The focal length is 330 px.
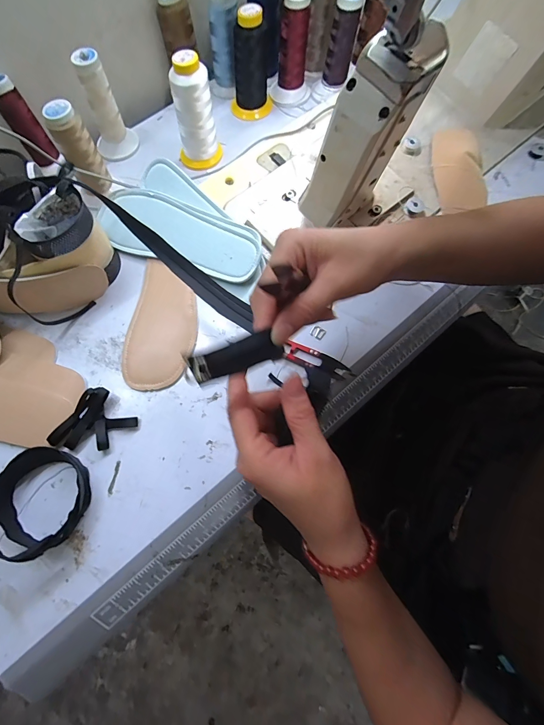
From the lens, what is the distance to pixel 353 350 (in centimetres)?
38.0

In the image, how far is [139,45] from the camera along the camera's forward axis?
44.4 cm

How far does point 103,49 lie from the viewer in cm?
42.7

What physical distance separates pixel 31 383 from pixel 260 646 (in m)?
0.928

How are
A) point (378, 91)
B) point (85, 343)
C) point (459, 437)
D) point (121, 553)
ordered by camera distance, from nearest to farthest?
point (378, 91) → point (121, 553) → point (85, 343) → point (459, 437)

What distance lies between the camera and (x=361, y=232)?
0.243 metres

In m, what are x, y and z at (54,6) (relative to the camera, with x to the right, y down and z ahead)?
(-0.268, -0.436, 0.363)

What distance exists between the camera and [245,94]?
47.2 cm

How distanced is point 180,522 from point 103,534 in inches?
2.96

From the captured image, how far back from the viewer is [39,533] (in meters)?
0.301

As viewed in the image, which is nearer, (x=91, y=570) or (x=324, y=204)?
(x=91, y=570)

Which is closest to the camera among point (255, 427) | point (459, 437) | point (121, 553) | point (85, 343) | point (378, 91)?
point (255, 427)

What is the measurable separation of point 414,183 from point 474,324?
23.4 centimetres

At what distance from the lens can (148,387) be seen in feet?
1.150

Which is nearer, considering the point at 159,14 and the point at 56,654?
the point at 56,654

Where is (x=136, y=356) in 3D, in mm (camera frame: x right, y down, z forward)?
(-158, -7, 360)

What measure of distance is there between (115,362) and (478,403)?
448 mm

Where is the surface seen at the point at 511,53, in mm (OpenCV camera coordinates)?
(276, -364, 413)

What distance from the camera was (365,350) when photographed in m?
0.381

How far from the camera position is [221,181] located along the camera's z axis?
421 mm

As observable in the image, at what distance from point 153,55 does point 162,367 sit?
1.578 feet

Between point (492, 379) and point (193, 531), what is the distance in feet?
1.408

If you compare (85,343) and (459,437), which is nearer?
(85,343)
